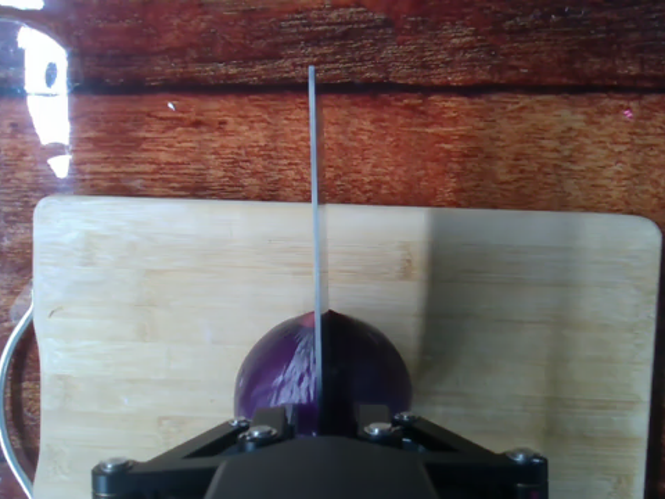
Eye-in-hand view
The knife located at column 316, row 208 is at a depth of 0.333 m.
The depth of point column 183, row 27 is 0.349 m.
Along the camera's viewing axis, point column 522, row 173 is 0.345 m out.
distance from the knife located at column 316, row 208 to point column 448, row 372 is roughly 0.113 m
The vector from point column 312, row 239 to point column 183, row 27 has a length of 0.139 m.
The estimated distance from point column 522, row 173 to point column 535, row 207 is 0.020 m.
